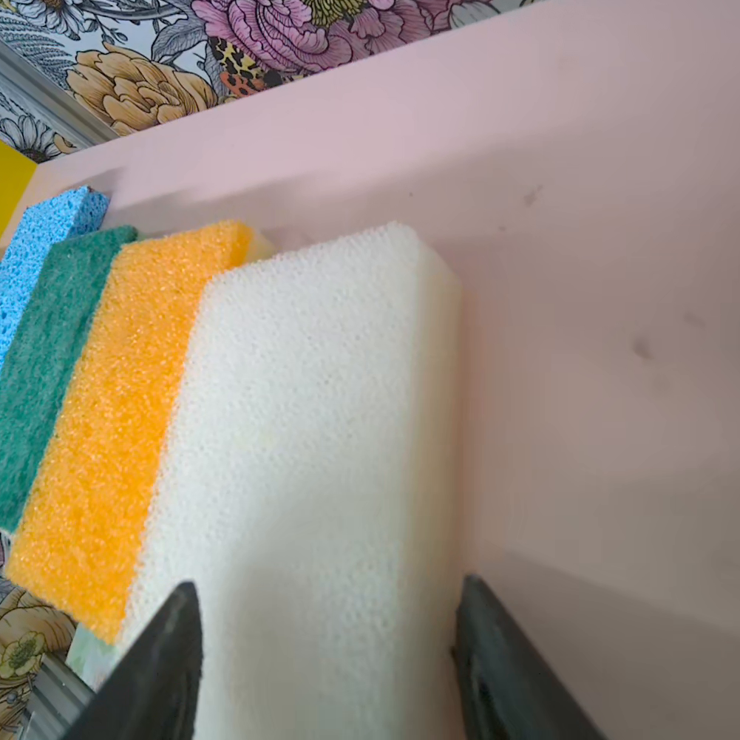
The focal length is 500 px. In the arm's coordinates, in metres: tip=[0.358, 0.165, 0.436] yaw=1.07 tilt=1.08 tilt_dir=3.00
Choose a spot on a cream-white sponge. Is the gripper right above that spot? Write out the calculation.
Cream-white sponge: at (309, 406)
Spot straight below the gripper: (322, 608)
Gap right in the picture ≈ 0.000 m
Gap up in the picture ≈ 0.036 m
Picture right, in the arm's axes = (cos(yaw), sin(yaw)) = (cos(1.07), sin(1.07)) = (0.480, 0.877)
Picture up, in the arm's axes = (-sin(yaw), cos(yaw)) = (-0.877, 0.480)
Move = gap right · picture right + gap up · picture up = 0.000 · (0.480, 0.877) + 0.036 · (-0.877, 0.480) = (-0.032, 0.017) m
New position = tip + move = (0.358, 0.165) + (-0.032, 0.017) = (0.326, 0.182) m
Distance to move = √((-0.032)² + 0.017²) = 0.036 m
Lined up (within 0.02 m)? 0.036 ≥ 0.02, so no
